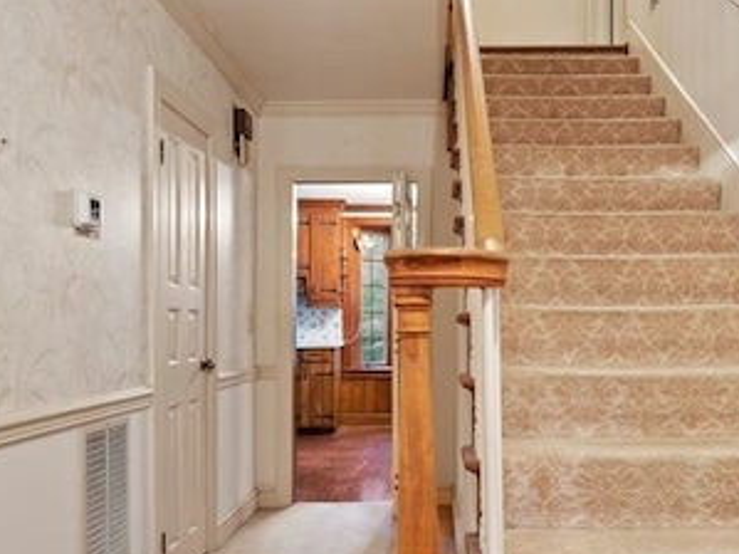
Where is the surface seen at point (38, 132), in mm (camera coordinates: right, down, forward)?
(-854, -365, 2161)

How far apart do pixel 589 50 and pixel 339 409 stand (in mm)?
5048

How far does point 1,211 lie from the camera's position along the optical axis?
1.97 meters

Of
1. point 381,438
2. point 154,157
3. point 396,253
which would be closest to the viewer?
point 396,253

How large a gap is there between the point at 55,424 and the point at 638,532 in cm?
157

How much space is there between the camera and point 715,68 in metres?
3.19

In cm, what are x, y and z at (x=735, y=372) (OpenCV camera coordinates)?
(106, 27, 212)

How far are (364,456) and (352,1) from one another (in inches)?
168

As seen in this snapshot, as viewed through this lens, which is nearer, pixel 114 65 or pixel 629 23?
pixel 114 65

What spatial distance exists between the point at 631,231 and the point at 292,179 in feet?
7.78

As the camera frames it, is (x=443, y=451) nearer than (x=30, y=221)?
No

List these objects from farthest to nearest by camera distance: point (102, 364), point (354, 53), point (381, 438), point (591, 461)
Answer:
point (381, 438), point (354, 53), point (102, 364), point (591, 461)

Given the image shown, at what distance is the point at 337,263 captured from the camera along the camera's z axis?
8.51 metres

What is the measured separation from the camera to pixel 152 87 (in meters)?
3.01

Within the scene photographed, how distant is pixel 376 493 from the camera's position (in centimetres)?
496

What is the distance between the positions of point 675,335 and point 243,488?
273 cm

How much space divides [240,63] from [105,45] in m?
1.45

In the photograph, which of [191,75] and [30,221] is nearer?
[30,221]

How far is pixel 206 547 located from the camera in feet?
11.7

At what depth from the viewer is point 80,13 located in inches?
97.0

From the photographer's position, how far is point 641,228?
9.26 ft

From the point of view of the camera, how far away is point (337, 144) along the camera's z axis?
4681 millimetres

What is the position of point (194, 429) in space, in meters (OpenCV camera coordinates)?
(-0.78, 0.69, 3.49)
